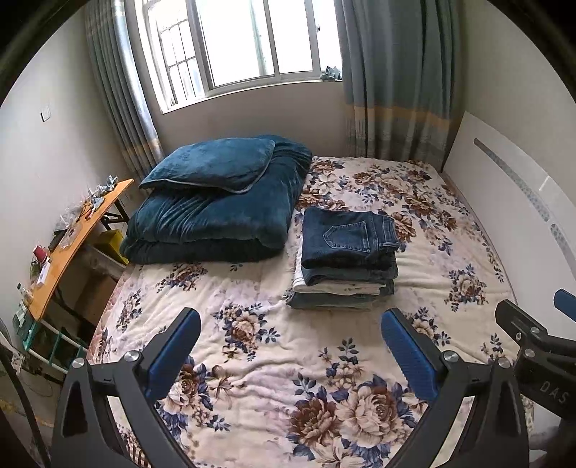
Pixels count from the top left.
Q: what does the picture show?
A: A bedroom seen past black gripper fingers, with bedding and a pile of clothes on a flower-patterned bed, a window behind it and a cluttered desk on the left.
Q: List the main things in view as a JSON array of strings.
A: ["bed with floral sheet", "dark teal quilt", "pillow", "stack of folded clothes", "window", "grey curtains", "wooden desk", "black gripper fingers"]
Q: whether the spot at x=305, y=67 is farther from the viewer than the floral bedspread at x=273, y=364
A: yes
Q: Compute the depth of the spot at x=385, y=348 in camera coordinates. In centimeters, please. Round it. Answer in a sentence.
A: The depth is 53 centimeters.
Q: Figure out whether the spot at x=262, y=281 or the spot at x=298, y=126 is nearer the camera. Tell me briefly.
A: The spot at x=262, y=281.
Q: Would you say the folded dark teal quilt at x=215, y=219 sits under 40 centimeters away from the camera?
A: no
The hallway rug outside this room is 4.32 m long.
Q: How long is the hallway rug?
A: The hallway rug is 4.32 m long.
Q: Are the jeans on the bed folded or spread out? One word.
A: Folded
